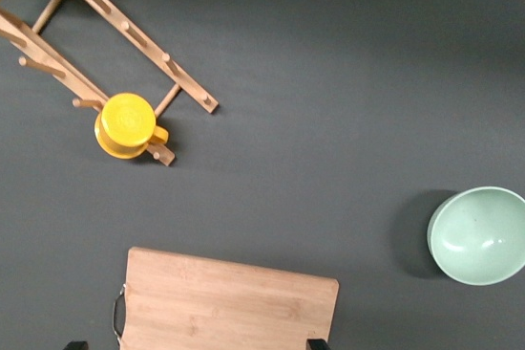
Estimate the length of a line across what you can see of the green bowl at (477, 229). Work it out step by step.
True size: about 13.2 cm
Opposite edges: (476, 188), (476, 284)
Size in the image = 284 - 188 = 96 px
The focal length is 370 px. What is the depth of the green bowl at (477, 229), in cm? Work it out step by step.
Depth = focal length * true size / size in the image = 370 * 13.2 / 96 = 50.9 cm
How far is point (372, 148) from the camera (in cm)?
54.0
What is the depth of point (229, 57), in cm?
53.8
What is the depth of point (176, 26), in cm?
53.8
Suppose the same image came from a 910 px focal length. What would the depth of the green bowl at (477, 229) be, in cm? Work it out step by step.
Depth = focal length * true size / size in the image = 910 * 13.2 / 96 = 125.1 cm
